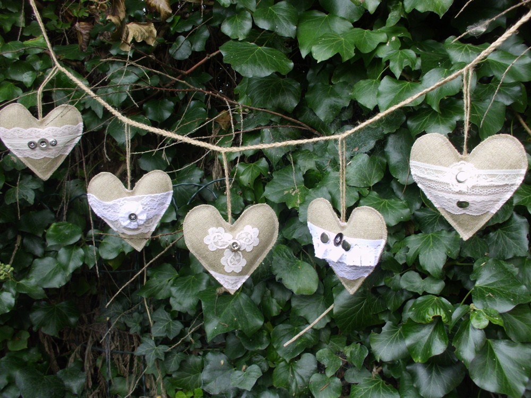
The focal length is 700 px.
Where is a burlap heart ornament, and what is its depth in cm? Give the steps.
Position in the image: (468, 178)
Edge pixels: (412, 176), (523, 178)
Size in the image = sqrt((523 - 412)**2 + (178 - 176)**2) = 111 px
True size ~ 9.9 cm
Depth = focal length * true size / size in the image = 700 * 9.9 / 111 = 62.4 cm
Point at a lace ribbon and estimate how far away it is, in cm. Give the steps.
Position in the image: (465, 186)
Edge pixels: (414, 180), (514, 190)
Size in the image = sqrt((514 - 414)**2 + (190 - 180)**2) = 100 px
True size ~ 9.0 cm
Depth = focal length * true size / size in the image = 700 * 9.0 / 100 = 63.0 cm
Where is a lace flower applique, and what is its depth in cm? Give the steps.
Position in the image: (232, 245)
Edge pixels: (205, 243), (257, 245)
Size in the image = sqrt((257 - 205)**2 + (245 - 243)**2) = 52 px
True size ~ 5.3 cm
Depth = focal length * true size / size in the image = 700 * 5.3 / 52 = 71.3 cm
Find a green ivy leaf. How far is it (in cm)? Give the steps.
Position in the image: (255, 59)
Edge pixels: (219, 49), (292, 68)
Size in the image = sqrt((292 - 219)**2 + (68 - 49)**2) = 75 px
True size ~ 8.9 cm
Depth = focal length * true size / size in the image = 700 * 8.9 / 75 = 83.1 cm
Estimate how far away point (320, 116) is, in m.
0.84
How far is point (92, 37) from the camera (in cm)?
99.1
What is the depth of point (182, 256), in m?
1.00
